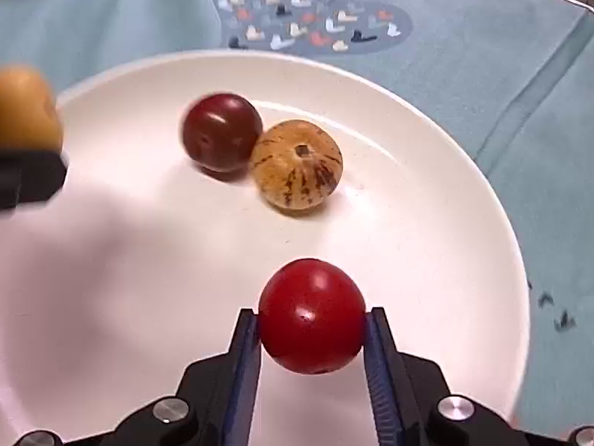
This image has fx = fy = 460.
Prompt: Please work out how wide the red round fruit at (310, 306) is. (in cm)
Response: 3 centimetres

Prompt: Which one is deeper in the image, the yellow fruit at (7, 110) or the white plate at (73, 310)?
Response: the white plate

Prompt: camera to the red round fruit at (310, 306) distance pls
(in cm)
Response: 11 centimetres

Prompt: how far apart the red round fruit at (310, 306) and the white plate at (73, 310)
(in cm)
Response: 12 centimetres

